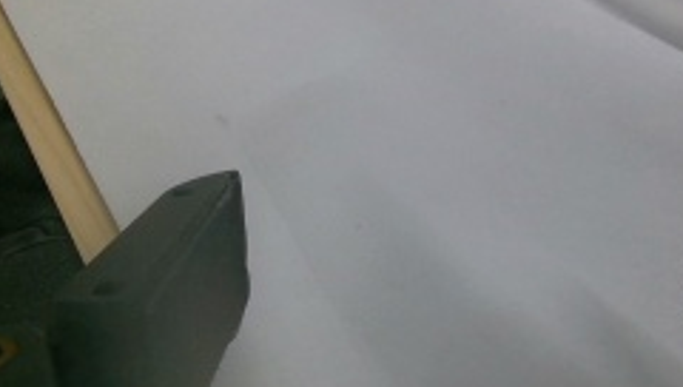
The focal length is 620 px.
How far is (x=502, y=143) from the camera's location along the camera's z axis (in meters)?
0.153

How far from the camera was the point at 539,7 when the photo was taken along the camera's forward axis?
17.6 centimetres

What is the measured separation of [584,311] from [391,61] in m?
0.089

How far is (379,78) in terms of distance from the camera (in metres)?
0.175

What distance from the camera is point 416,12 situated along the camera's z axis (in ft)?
0.612

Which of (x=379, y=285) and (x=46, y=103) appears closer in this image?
(x=379, y=285)

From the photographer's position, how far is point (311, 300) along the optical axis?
0.143 meters

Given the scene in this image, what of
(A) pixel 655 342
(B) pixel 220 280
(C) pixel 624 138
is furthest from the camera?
(C) pixel 624 138

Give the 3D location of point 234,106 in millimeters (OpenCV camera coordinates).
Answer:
(-30, -25, 182)

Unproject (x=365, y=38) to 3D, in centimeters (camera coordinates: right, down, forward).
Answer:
(0.8, -4.7, 18.5)

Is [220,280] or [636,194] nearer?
[220,280]

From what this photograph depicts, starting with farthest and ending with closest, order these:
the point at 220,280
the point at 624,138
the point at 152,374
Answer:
1. the point at 624,138
2. the point at 220,280
3. the point at 152,374

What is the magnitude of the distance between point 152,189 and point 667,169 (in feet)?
0.431

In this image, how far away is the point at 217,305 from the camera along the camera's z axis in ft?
0.298

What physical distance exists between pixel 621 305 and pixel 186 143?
0.396ft

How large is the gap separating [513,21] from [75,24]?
0.486 feet

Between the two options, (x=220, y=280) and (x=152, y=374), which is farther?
(x=220, y=280)

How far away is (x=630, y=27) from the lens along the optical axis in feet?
0.539

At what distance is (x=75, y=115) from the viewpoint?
196mm

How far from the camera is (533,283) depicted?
0.132 metres

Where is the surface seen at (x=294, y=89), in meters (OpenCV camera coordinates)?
(-0.013, -0.030, 0.180)

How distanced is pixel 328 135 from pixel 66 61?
0.326 feet
